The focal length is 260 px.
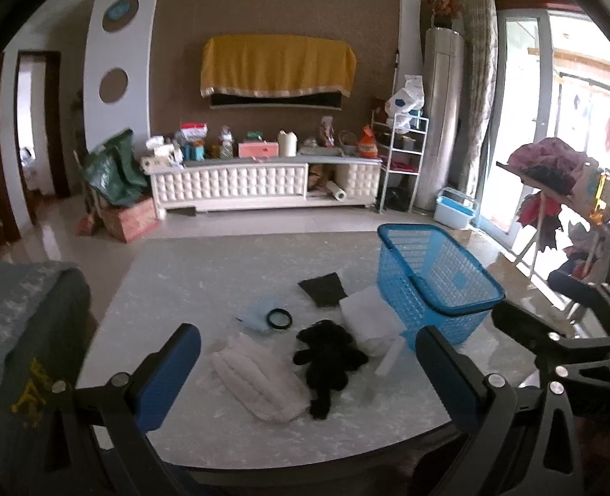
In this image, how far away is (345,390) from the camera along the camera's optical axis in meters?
0.319

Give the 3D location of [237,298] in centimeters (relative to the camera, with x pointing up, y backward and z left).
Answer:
(-9.7, -47.3, 13.0)

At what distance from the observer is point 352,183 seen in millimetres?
1820

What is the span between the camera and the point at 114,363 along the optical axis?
0.299 meters

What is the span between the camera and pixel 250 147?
150.0 cm

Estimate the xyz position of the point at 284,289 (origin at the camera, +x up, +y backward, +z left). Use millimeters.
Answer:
(-83, -501, 42)

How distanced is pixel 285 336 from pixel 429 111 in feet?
6.485

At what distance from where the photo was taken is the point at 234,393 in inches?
11.98

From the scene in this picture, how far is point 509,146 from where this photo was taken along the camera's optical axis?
1.472 metres

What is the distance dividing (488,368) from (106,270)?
163.5 centimetres

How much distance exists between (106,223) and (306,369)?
5.561ft

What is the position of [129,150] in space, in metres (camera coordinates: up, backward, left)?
(0.616, -1.230, 1.102)

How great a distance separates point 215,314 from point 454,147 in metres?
2.268

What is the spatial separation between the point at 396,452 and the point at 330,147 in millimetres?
1742

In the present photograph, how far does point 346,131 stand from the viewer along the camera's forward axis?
1806 mm

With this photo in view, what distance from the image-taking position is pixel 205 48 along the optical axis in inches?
50.07

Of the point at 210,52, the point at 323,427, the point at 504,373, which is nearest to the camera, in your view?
the point at 323,427

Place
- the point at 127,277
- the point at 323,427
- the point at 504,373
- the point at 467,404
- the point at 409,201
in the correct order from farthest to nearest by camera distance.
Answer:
the point at 409,201
the point at 127,277
the point at 504,373
the point at 323,427
the point at 467,404

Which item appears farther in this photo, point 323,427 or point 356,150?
point 356,150

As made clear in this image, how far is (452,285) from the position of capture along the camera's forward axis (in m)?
0.455

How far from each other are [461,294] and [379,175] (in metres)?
1.555

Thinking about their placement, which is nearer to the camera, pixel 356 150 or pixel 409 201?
pixel 356 150

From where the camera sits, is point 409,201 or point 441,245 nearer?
point 441,245
